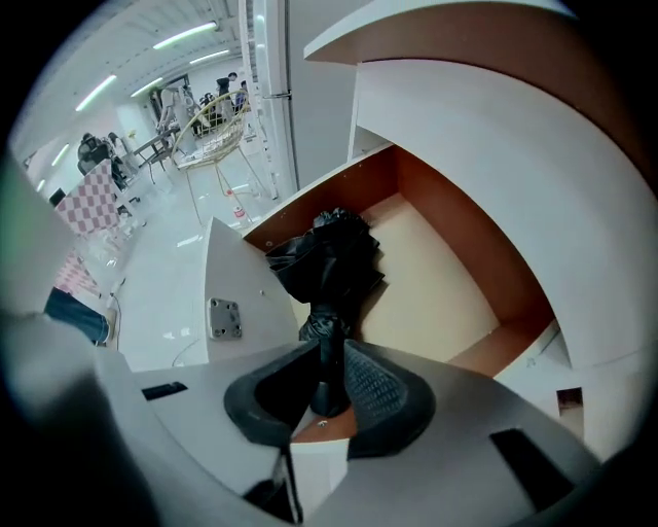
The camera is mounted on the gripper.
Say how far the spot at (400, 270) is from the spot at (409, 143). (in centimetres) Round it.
about 16 cm

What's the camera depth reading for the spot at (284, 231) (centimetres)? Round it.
about 25 cm

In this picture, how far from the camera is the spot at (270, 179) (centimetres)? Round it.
about 97 cm

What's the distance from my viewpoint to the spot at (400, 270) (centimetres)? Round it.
about 22 cm

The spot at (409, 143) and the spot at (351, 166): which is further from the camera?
the spot at (351, 166)

